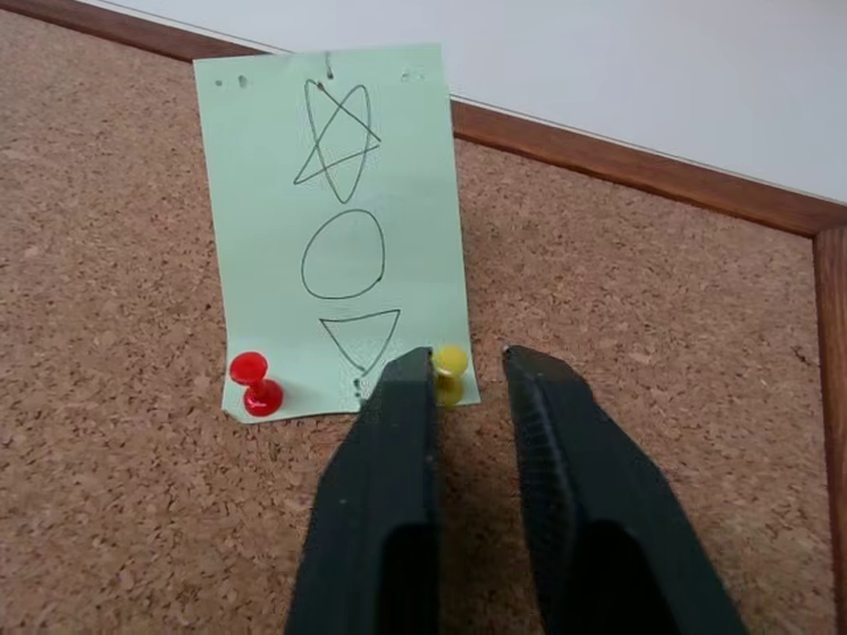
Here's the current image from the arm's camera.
### Estimate the pale green note at <334, 171>'s real width, not how big it looks in the image.
A. 4 inches
B. 9 inches
C. 2 inches
D. 18 inches
C

### Say the depth of the red pushpin at <262, 396>.
A. 4 inches
B. 8 inches
A

### What size is the pale green note at <334, 171> along its longest edge?
A. 5 inches
B. 3 inches
B

